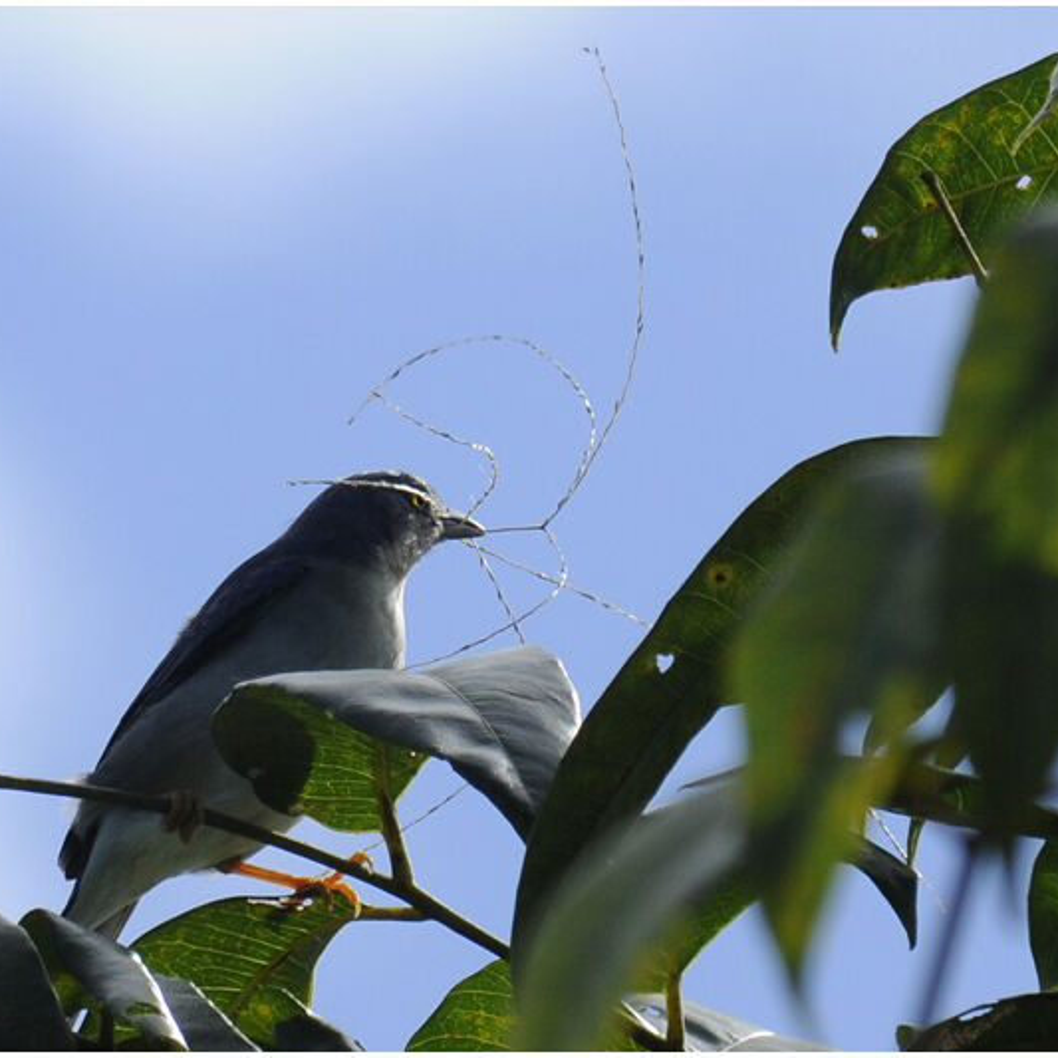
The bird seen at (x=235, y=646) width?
That'd be about 1.7 in.
